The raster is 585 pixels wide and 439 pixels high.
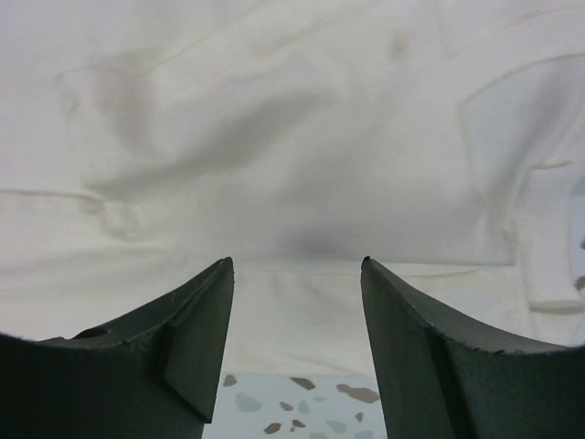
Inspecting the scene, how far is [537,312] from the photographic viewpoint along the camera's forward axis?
0.223 meters

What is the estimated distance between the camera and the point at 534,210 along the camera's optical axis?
0.201 m

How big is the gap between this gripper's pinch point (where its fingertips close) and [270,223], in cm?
6.2

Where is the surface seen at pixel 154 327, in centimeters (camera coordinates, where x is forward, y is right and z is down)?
(7.7, -3.1, 2.2)

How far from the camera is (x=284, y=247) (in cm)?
21.1

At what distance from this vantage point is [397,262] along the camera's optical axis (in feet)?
0.699

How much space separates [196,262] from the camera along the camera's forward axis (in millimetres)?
216

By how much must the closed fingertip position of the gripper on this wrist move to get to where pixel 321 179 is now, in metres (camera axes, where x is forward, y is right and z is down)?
(0.048, 0.013, -0.043)

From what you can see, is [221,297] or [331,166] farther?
[331,166]

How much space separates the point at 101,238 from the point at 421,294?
0.187 m

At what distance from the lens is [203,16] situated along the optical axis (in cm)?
17.2

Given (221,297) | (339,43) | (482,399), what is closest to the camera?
(482,399)

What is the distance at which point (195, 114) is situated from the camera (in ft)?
0.614

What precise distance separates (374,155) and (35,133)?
18.3cm

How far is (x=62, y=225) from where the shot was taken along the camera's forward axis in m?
0.208

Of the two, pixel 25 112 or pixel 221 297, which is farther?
pixel 25 112

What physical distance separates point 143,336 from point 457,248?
18.6 centimetres

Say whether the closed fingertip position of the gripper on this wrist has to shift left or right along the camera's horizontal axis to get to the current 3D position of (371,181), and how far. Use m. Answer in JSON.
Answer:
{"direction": "right", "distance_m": 0.041}

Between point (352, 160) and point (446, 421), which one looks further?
point (352, 160)

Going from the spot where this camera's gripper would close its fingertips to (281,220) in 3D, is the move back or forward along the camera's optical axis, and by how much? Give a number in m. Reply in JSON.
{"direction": "forward", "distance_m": 0.057}

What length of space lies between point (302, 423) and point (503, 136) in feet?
0.746

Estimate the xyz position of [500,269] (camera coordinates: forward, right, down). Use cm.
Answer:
(21.4, 12.0, 2.6)

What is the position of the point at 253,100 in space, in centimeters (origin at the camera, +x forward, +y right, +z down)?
(18.4, -2.4, -6.4)

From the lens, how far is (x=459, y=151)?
0.191m

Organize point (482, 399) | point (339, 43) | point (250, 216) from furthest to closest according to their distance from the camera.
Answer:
point (250, 216)
point (339, 43)
point (482, 399)

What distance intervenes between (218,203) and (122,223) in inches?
2.30

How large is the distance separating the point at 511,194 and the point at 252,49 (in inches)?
6.25
